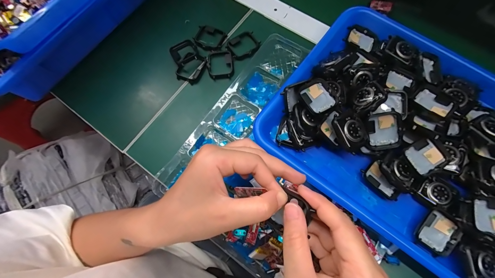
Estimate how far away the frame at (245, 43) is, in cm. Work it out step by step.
Endpoints: (232, 56), (260, 41)
True size ≈ 4.7 cm
Size in the image = sqrt((260 - 232)^2 + (56 - 41)^2) = 32 px
Focal length ≈ 230 px
Distance from the camera = focal length * true size / size in the image = 230 * 4.7 / 32 = 33.8 cm
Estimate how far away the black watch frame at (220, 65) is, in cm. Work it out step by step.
Endpoints: (220, 51), (220, 79)
True size ≈ 4.1 cm
Size in the image = 79 - 51 = 28 px
Distance from the camera = focal length * true size / size in the image = 230 * 4.1 / 28 = 33.7 cm
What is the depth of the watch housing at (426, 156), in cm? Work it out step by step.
Endpoints: (410, 163), (442, 144)
True size ≈ 4.1 cm
Size in the image = sqrt((442 - 410)^2 + (163 - 144)^2) = 37 px
Distance from the camera = focal length * true size / size in the image = 230 * 4.1 / 37 = 25.5 cm
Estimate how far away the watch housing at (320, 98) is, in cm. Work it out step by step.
Endpoints: (308, 82), (326, 111)
True size ≈ 4.0 cm
Size in the image = sqrt((326 - 308)^2 + (111 - 82)^2) = 34 px
Distance from the camera = focal length * true size / size in the image = 230 * 4.0 / 34 = 27.1 cm
